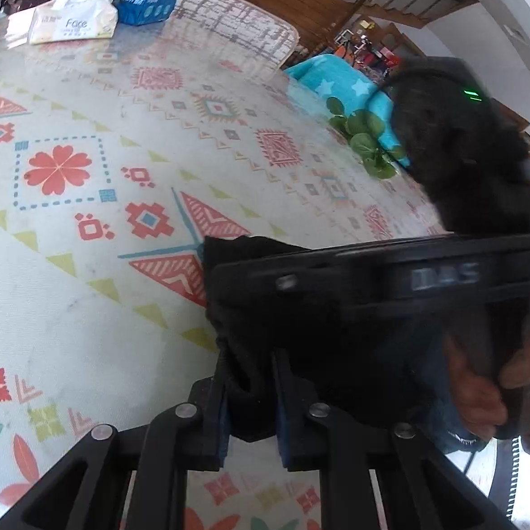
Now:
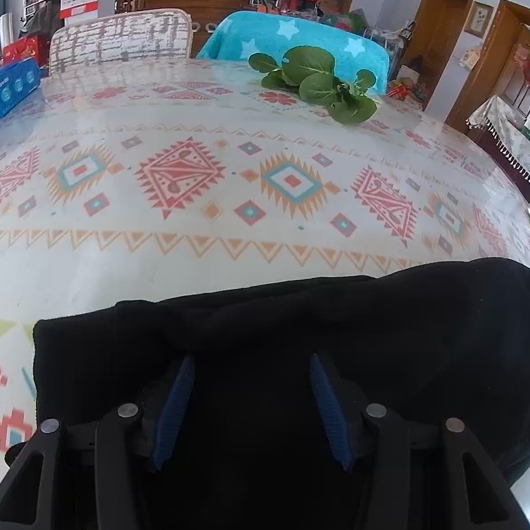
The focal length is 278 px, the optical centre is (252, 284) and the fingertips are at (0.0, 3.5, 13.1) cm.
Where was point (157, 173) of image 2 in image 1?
[267, 141]
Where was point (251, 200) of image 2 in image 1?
[313, 184]
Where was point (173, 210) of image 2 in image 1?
[275, 165]
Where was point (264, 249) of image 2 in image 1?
[316, 209]
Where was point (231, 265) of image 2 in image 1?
[300, 206]
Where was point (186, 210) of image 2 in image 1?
[281, 169]
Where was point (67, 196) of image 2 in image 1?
[211, 118]
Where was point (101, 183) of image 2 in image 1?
[233, 124]
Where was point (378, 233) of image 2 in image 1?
[369, 238]
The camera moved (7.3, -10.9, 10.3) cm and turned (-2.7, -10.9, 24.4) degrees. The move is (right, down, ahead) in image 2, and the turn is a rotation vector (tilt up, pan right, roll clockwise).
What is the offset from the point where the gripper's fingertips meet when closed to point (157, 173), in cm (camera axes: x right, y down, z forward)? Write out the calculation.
Match in image 1: (267, 141)
Lens distortion: significant, but it mostly cancels in the depth
Without the rotation = (267, 141) rotated by (2.7, 10.9, -24.4) degrees = (254, 119)
Shift in x = 254 − 157 = 97 px
Pixels from centre = 254 − 252 = 2 px
Depth = (focal length × move right − pixels from centre × move ahead) / shift = (278 × 7.3 − 2 × 10.3) / 97 = (2029.4 − 20.6) / 97 = 2008.8 / 97 = 20.7 cm
Right of the camera ≈ -7.9 cm
Down from the camera ≈ -9.2 cm
Offset = (right, down, depth) − fingertips = (-7.9, -9.2, 20.7) − (0.0, 3.5, 13.1) = (-7.9, -12.7, 7.6) cm
Between the fingers? no
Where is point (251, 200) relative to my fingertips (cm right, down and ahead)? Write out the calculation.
Match in image 1: (313, 184)
Lens distortion: small
Without the rotation = (313, 184) rotated by (2.7, 10.9, -24.4) degrees = (317, 135)
Shift in x = 317 − 251 = 66 px
Pixels from centre = 317 − 252 = 65 px
Depth = (focal length × move right − pixels from centre × move ahead) / shift = (278 × 7.3 − 65 × 10.3) / 66 = (2029.4 − 669.5) / 66 = 1359.9 / 66 = 20.6 cm
Right of the camera ≈ -0.1 cm
Down from the camera ≈ -6.4 cm
Offset = (right, down, depth) − fingertips = (-0.1, -6.4, 20.6) − (0.0, 3.5, 13.1) = (-0.1, -9.9, 7.5) cm
Between the fingers? no
